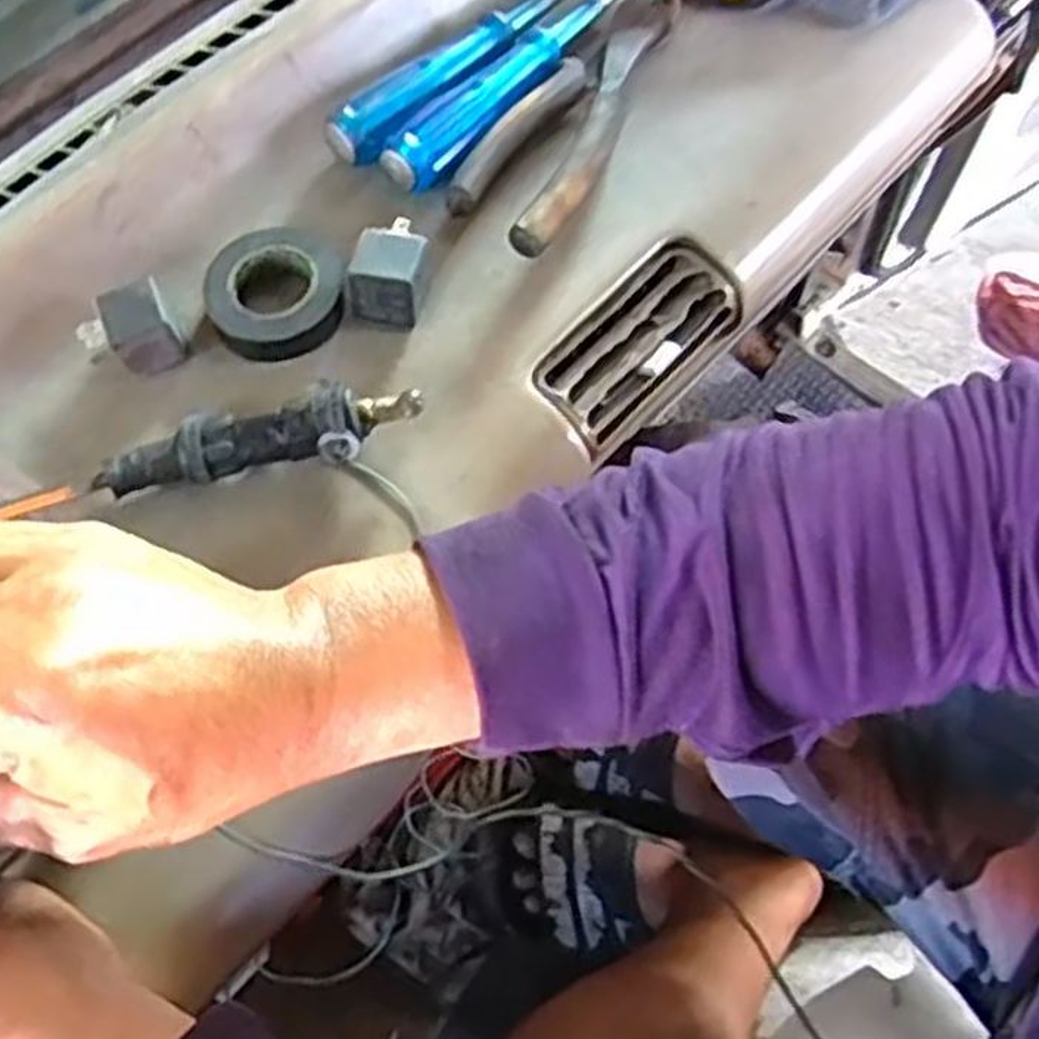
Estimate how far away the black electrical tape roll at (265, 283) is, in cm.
47.7
